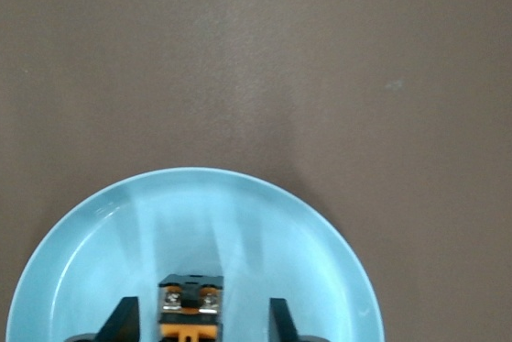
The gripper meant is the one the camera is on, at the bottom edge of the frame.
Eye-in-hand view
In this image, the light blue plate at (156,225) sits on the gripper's left.
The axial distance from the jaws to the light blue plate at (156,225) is 2.3 cm.
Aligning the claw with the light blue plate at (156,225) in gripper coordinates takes 2.5 cm left and 4.4 cm up.
